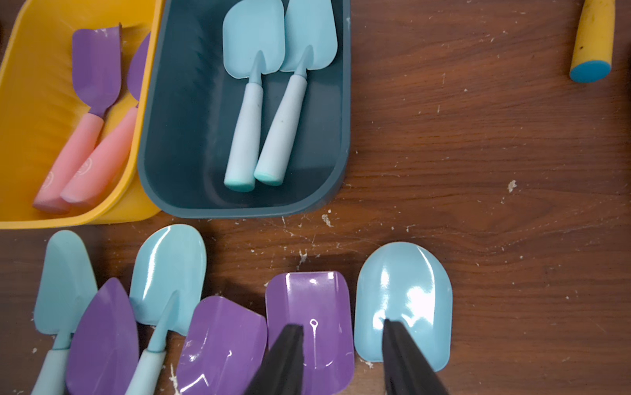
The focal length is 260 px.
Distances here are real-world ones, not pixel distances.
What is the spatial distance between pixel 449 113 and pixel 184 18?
26.9 cm

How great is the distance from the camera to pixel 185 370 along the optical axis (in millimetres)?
225

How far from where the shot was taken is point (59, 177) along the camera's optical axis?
28.3cm

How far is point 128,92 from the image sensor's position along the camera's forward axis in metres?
0.322

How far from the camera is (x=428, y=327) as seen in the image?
0.197m

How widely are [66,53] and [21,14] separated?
42 millimetres

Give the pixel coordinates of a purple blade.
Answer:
[312, 310]

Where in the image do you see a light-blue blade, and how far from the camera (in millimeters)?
(406, 294), 204 millimeters

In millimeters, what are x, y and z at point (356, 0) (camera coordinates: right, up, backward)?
(47, 207, -287)

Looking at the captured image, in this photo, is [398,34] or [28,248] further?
[28,248]

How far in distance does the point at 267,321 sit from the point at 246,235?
7.6 centimetres

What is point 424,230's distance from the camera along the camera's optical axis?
224 millimetres

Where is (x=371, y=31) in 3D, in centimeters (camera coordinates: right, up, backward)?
(6.1, 16.7, -27.5)

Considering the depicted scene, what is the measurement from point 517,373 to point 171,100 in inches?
13.62

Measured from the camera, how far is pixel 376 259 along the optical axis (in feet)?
0.692

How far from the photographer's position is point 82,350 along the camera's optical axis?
257mm

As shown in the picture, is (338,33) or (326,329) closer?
(326,329)

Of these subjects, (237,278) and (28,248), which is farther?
(28,248)

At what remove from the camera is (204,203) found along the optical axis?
24.5cm
